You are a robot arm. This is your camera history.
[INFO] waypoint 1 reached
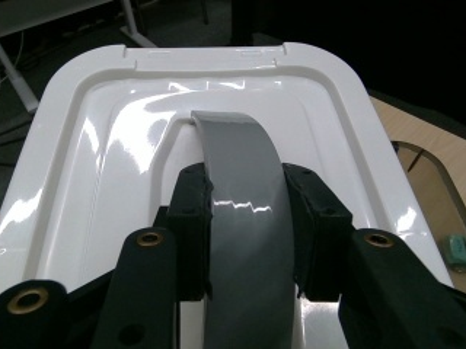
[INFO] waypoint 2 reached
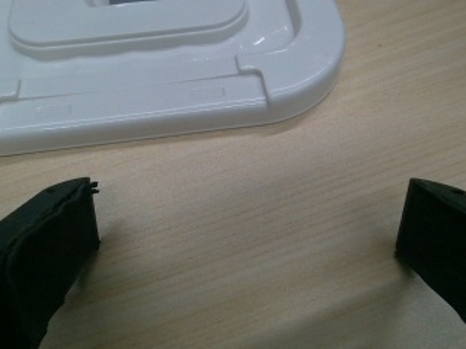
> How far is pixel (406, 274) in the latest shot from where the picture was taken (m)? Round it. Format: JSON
{"result_m": 0.1}
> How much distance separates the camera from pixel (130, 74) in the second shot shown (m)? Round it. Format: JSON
{"result_m": 0.1}
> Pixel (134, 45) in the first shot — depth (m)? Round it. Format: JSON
{"result_m": 2.0}
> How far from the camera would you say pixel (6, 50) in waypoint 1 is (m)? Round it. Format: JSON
{"result_m": 1.7}
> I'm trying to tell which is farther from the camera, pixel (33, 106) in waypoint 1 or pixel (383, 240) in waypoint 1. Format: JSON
{"result": "pixel (33, 106) in waypoint 1"}
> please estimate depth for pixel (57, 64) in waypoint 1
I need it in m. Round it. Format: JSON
{"result_m": 1.9}
